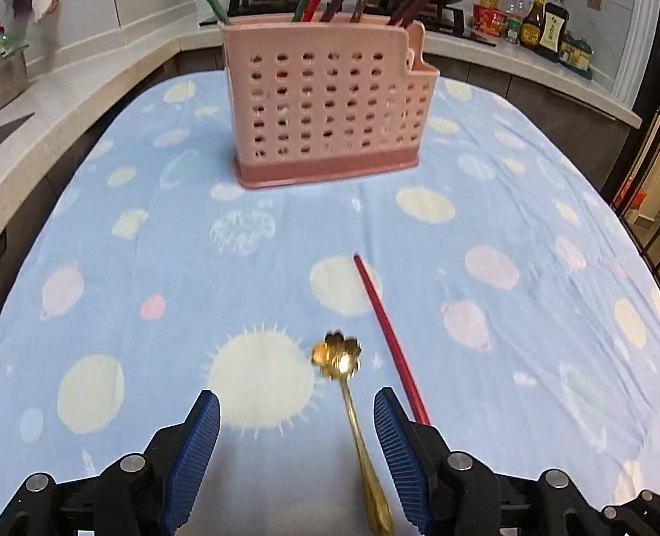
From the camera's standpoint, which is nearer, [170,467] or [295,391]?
[170,467]

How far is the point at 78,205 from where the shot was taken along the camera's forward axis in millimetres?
273

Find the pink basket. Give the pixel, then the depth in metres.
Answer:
[327,103], 0.259 metres

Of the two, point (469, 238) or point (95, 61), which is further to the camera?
point (95, 61)

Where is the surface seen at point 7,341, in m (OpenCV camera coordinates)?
(-0.246, 0.049, 0.175)

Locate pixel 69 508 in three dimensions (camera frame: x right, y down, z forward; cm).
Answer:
(-6.1, 5.6, 4.9)

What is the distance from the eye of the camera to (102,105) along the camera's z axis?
0.385 meters

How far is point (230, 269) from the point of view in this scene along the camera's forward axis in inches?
9.20

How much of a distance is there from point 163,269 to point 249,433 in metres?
0.134

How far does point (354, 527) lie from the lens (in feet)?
0.442

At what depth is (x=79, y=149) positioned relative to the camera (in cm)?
35.6

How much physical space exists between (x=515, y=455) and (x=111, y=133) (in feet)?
1.785

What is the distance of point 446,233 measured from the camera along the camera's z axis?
27.6 centimetres

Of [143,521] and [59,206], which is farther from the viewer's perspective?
[59,206]

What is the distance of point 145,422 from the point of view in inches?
6.23

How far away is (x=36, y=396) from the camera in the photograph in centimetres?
15.4

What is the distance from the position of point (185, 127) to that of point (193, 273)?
0.242m

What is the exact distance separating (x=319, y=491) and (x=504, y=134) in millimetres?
502

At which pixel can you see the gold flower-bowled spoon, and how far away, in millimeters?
(349,411), 177 millimeters
